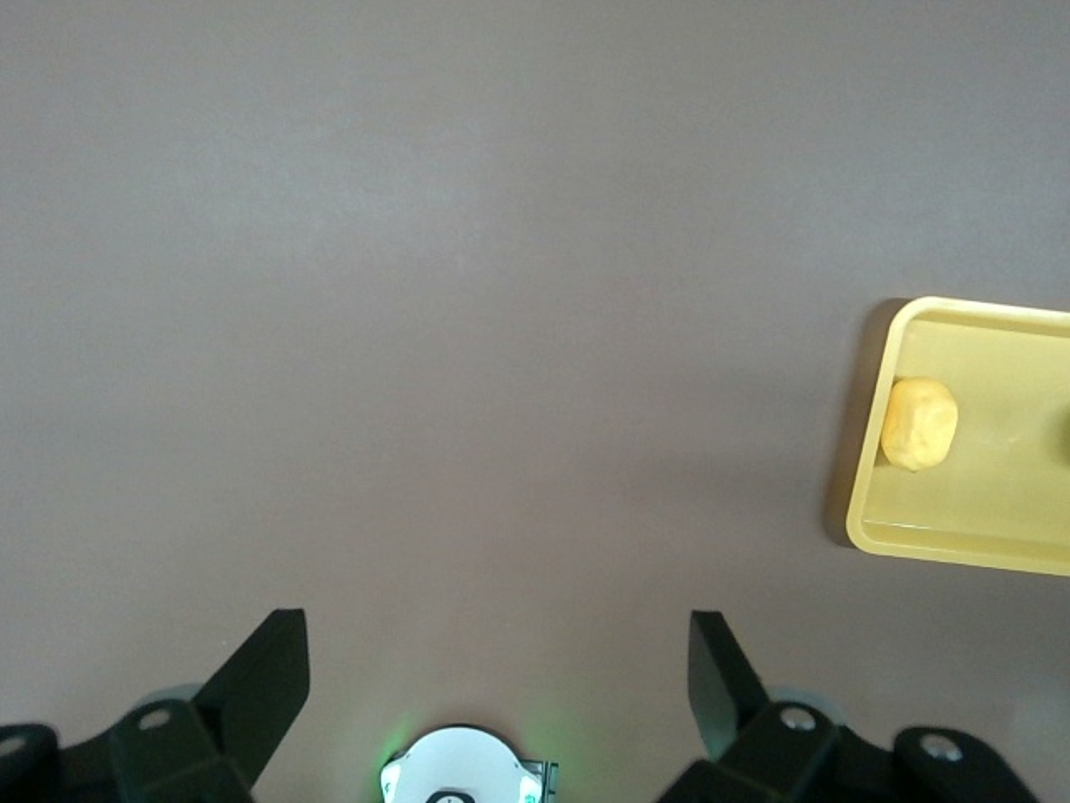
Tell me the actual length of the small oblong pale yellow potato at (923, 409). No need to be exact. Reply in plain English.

I'd guess 9 centimeters.

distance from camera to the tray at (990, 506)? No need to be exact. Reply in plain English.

The tray at (990, 506) sits about 67 centimeters away.

